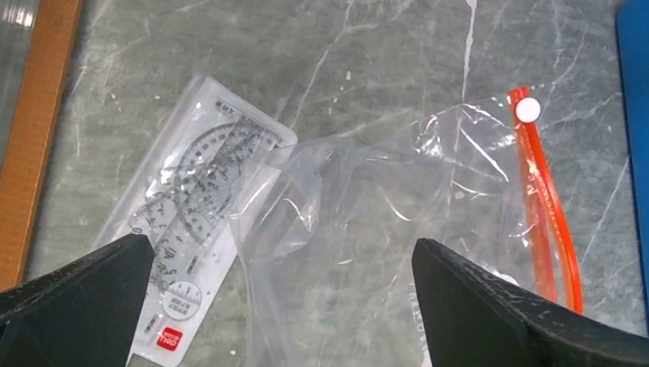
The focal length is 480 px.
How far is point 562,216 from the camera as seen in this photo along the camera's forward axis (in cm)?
32.0

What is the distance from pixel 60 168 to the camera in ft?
0.926

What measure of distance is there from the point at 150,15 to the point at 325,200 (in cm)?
17.0

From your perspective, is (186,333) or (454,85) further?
(454,85)

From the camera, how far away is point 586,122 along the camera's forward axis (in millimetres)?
442

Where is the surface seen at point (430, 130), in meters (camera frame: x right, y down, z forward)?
(0.082, -0.041, 0.381)

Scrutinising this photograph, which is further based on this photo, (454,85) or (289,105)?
(454,85)

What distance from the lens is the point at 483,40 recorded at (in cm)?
40.5

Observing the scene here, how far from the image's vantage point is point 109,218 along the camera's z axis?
0.289 metres

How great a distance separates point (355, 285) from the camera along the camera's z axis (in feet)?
1.145

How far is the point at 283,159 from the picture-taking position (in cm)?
33.3

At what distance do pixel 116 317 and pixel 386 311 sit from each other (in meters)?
0.262

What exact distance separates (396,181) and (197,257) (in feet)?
0.513

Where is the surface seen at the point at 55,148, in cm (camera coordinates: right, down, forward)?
(-16.2, -2.1, 28.1)

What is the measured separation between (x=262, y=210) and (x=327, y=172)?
5.5cm

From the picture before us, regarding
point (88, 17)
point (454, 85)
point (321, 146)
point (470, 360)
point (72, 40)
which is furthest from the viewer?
point (454, 85)

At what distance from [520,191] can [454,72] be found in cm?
11.4

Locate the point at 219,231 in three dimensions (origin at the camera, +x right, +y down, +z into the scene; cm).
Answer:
(-6.9, 3.1, 31.3)

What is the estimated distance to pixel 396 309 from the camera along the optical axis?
36.0 cm

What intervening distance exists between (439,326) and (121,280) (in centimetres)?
8.3

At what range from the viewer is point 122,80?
299 mm

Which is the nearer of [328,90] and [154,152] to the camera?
[154,152]

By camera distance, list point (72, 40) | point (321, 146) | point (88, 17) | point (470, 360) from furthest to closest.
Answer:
point (321, 146)
point (88, 17)
point (72, 40)
point (470, 360)
